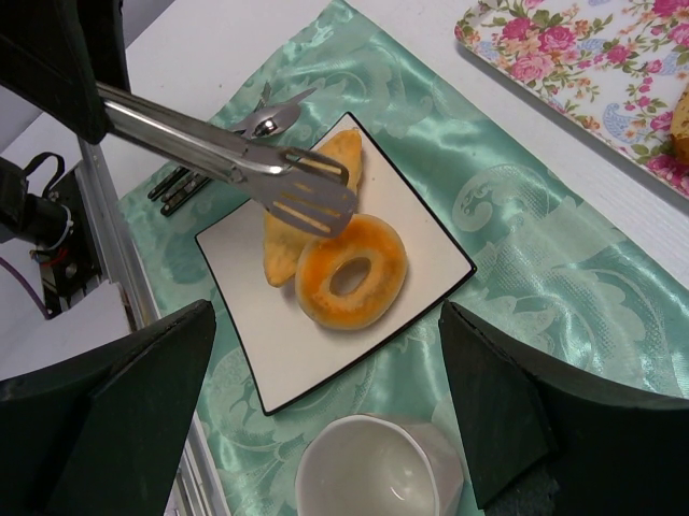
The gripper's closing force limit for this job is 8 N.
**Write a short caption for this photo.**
A robot gripper and a pair of metal tongs reach over a table set with food and dishes.

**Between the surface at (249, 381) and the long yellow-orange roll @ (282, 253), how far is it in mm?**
132 mm

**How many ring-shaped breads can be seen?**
One

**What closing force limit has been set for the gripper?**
The gripper's closing force limit is 8 N.

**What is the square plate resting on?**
A shiny green patterned cloth

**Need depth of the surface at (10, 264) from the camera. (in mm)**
623 mm

